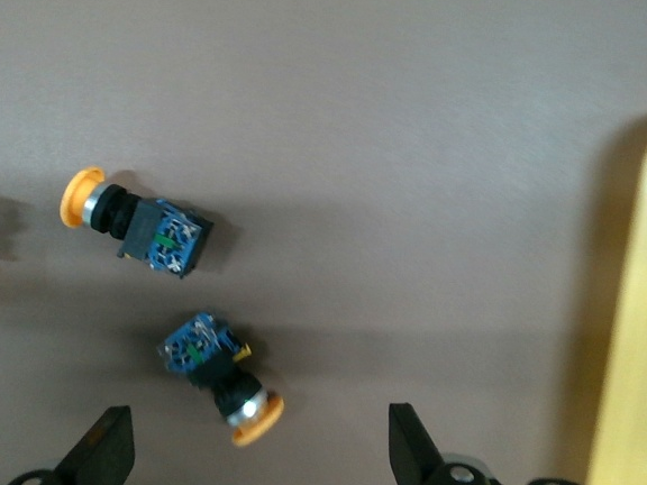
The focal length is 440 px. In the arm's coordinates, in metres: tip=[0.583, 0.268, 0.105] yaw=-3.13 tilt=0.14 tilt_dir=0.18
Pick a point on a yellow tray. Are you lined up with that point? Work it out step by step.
Yellow tray: at (619, 354)
Spot straight below the gripper: (294, 326)
Error right in the picture ≈ 0.172 m
Error up in the picture ≈ -0.003 m
Picture right, in the arm's axes = (cos(yaw), sin(yaw)) = (cos(-3.13), sin(-3.13)) = (-1.000, -0.012)
Picture up, in the arm's axes = (-sin(yaw), cos(yaw)) = (0.012, -1.000)
Move = error right × picture right + error up × picture up = 0.172 × (-1.000, -0.012) + (-0.003) × (0.012, -1.000) = (-0.172, 0.001) m
Goal = tip + move = (0.583, 0.268) + (-0.172, 0.001) = (0.411, 0.269) m
Length of the move = √((-0.172)² + 0.001²) = 0.172 m
Lined up (within 0.02 m)? 0.172 ≥ 0.02, so no
